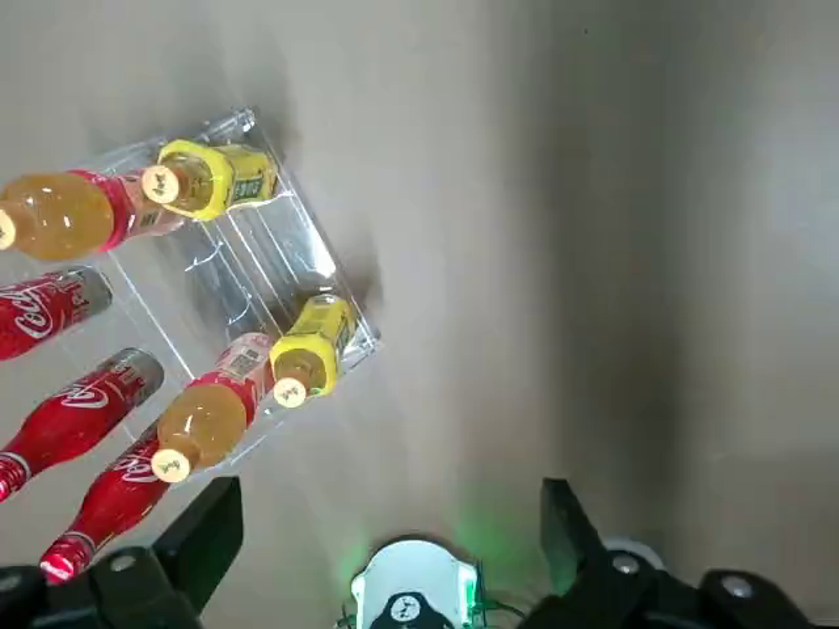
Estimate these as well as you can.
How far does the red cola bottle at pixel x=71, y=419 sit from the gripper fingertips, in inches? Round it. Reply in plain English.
The red cola bottle at pixel x=71, y=419 lies roughly 14 in from the fingertips.
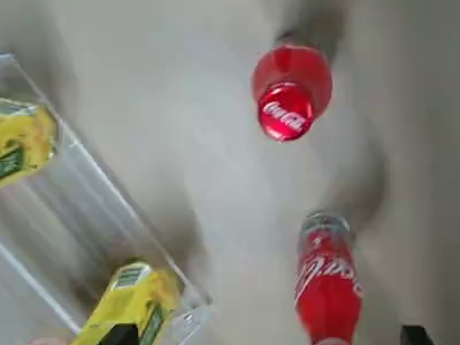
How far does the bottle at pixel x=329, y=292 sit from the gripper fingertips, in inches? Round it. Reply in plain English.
The bottle at pixel x=329, y=292 lies roughly 7 in from the fingertips.
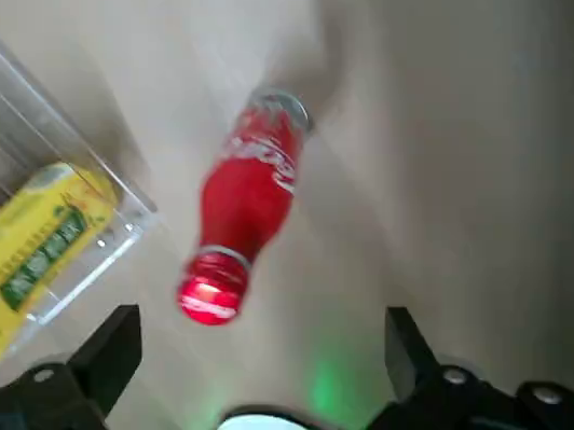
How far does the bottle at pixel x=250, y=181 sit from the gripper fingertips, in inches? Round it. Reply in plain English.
The bottle at pixel x=250, y=181 lies roughly 3 in from the fingertips.
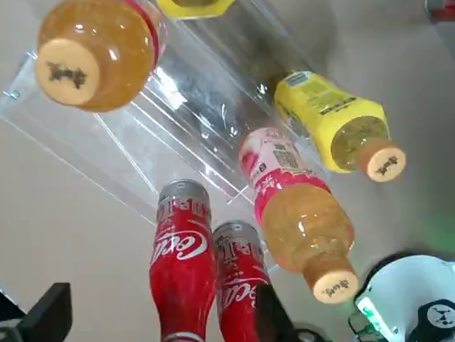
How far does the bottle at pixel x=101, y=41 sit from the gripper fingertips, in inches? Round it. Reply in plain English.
The bottle at pixel x=101, y=41 lies roughly 5 in from the fingertips.
